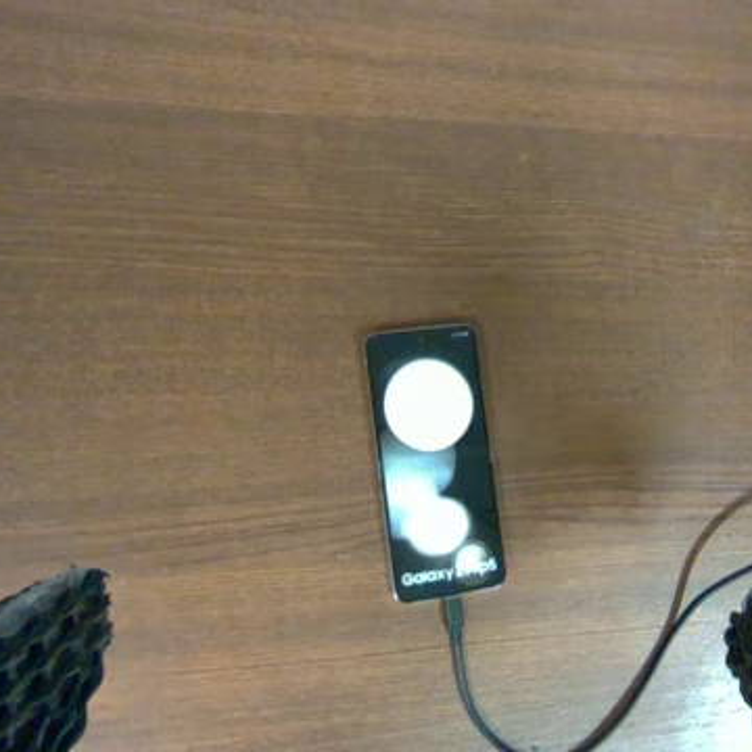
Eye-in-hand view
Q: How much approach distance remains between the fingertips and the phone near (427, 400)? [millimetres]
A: 302 millimetres.
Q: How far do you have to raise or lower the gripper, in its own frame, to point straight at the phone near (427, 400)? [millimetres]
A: Down: 126 millimetres.
